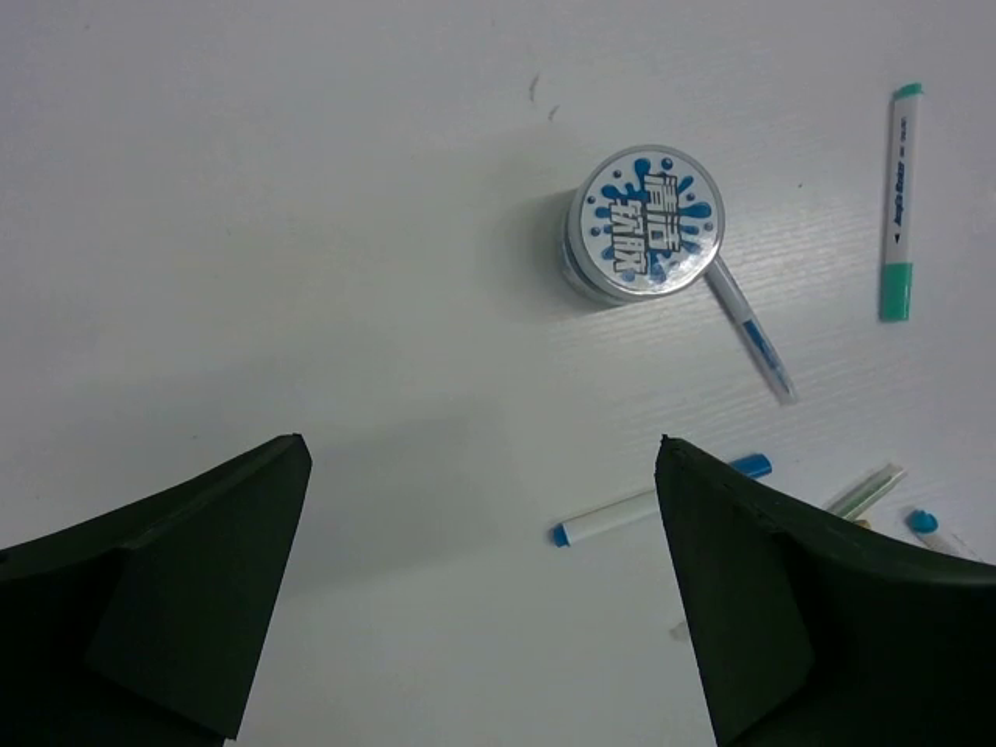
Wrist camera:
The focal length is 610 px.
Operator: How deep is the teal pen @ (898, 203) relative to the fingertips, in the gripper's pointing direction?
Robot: About 19.3 centimeters.
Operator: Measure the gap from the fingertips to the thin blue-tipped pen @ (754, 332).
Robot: I estimate 23.0 centimeters.
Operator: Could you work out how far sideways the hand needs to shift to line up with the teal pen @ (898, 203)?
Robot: Roughly 21.9 centimeters right for the teal pen @ (898, 203).
